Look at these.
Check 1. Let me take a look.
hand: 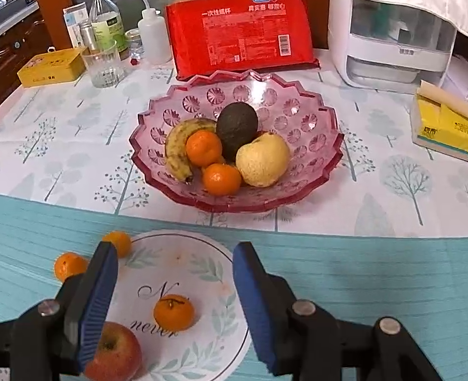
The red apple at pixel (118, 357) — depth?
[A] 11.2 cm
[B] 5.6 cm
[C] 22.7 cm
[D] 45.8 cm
C

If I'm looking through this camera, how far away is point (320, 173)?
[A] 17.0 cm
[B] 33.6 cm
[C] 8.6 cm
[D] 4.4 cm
B

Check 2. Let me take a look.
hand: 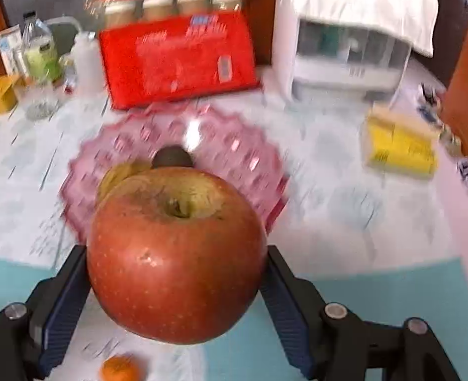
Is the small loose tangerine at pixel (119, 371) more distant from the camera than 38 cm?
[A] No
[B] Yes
A

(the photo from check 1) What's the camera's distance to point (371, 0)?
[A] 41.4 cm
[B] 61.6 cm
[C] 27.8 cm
A

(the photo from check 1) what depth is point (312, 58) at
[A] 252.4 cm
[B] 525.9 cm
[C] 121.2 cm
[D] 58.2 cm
D

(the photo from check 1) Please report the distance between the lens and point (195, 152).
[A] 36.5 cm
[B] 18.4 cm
A

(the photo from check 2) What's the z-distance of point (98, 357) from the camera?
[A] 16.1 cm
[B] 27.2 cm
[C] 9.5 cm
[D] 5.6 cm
B

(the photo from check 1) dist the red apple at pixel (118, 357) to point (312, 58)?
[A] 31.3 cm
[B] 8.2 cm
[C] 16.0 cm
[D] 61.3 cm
D

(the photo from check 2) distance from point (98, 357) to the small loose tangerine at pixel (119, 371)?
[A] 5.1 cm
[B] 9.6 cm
A

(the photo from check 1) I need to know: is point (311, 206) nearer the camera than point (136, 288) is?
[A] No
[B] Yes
A

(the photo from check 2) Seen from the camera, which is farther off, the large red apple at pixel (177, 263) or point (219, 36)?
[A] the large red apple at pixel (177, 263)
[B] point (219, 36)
B

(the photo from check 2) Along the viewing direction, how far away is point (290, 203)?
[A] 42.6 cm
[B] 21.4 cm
A

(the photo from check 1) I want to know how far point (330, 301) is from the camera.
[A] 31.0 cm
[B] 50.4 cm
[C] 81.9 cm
A

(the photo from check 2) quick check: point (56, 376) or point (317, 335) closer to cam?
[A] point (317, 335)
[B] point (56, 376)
A

